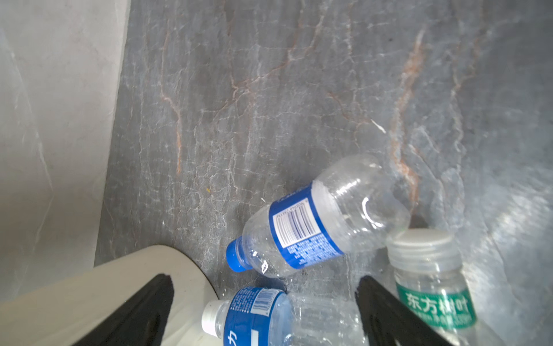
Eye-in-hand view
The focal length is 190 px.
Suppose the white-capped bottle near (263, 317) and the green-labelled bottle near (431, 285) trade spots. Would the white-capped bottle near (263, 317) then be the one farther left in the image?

No.

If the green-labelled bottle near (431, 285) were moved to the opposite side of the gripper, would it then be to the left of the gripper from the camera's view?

Yes.

